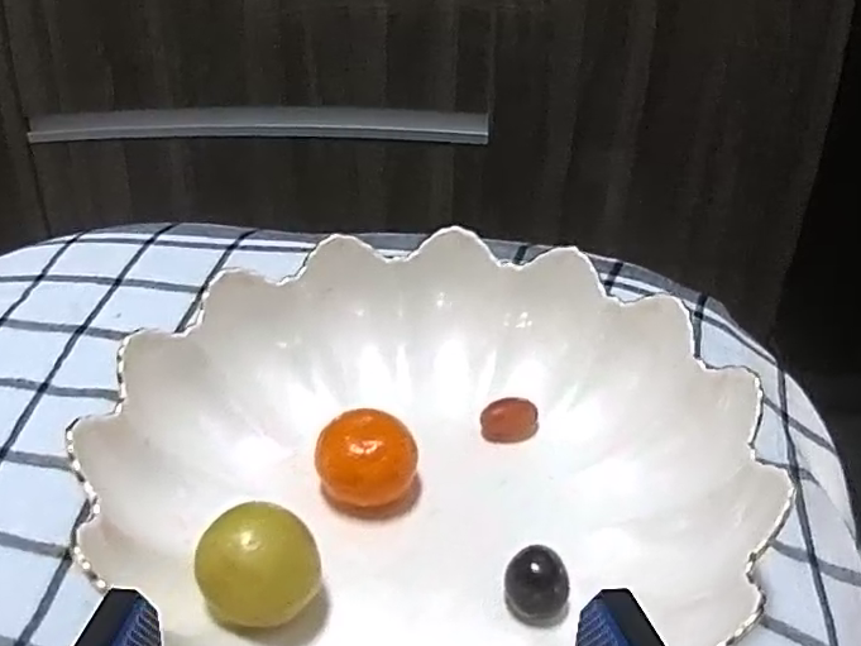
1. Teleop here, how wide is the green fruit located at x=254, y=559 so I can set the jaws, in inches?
~1.8 inches
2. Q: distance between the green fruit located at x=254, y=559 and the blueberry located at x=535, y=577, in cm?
~10.6 centimeters
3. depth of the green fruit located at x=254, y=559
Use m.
~0.273 meters
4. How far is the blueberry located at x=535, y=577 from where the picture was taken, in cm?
~28.7 centimeters
